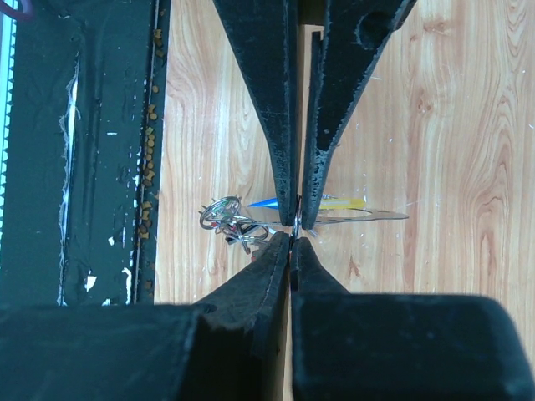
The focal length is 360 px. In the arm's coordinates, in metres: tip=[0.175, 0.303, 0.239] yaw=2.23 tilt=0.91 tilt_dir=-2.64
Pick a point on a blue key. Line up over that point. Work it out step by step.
Blue key: at (267, 204)
Going straight down, the gripper lands at: (259, 219)
Gap right in the picture ≈ 0.007 m
Gap up in the picture ≈ 0.016 m
Picture right, in the arm's axes = (cos(yaw), sin(yaw)) = (cos(2.23), sin(2.23)) = (-0.612, 0.790)
Picture up, in the arm's axes = (-sin(yaw), cos(yaw)) = (-0.790, -0.612)
Move = gap right · picture right + gap up · picture up = 0.007 · (-0.612, 0.790) + 0.016 · (-0.790, -0.612) = (-0.017, -0.004) m
Goal = tip + move = (0.175, 0.303) + (-0.017, -0.004) = (0.158, 0.299) m
Length of the move = √((-0.017)² + (-0.004)²) = 0.017 m
Lined up already (within 0.02 m)? 0.017 < 0.02, so yes
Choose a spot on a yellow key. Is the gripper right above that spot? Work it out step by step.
Yellow key: at (344, 202)
Going straight down, the gripper lands at: (259, 219)
Gap right in the picture ≈ 0.089 m
Gap up in the picture ≈ 0.017 m
Picture right, in the arm's axes = (cos(yaw), sin(yaw)) = (cos(2.23), sin(2.23)) = (-0.612, 0.790)
Picture up, in the arm's axes = (-sin(yaw), cos(yaw)) = (-0.790, -0.612)
Move = gap right · picture right + gap up · picture up = 0.089 · (-0.612, 0.790) + 0.017 · (-0.790, -0.612) = (-0.068, 0.060) m
Goal = tip + move = (0.175, 0.303) + (-0.068, 0.060) = (0.107, 0.363) m
Length of the move = √((-0.068)² + 0.060²) = 0.091 m
Lined up (within 0.02 m)? 0.091 ≥ 0.02, so no
